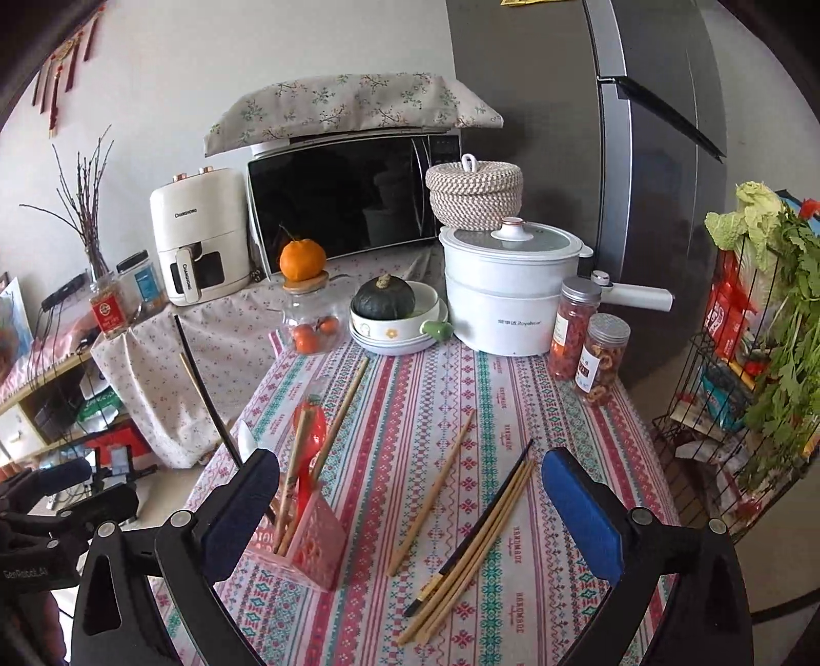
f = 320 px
### is the green squash thinner than 6.5 cm across
Write 1 for yes and 0 for no.
0

### Could you check which is nearer to the camera, the pink perforated basket or the black chopstick at (459,551)?
The nearer one is the pink perforated basket.

